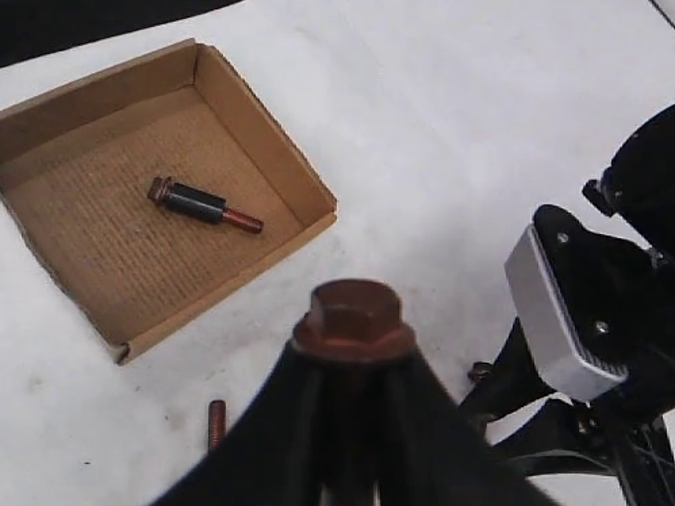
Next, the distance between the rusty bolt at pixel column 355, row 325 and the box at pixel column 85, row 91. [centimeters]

Roughly 35 cm in a straight line.

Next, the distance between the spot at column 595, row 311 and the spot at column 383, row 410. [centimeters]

Roughly 18 cm in a straight line.

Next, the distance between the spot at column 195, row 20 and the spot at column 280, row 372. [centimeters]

Roughly 45 cm in a straight line.

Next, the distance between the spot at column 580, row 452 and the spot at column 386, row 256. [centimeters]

Roughly 20 cm in a straight line.

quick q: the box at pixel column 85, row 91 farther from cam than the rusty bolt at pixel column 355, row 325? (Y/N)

Y

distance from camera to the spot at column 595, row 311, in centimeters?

About 26 cm.

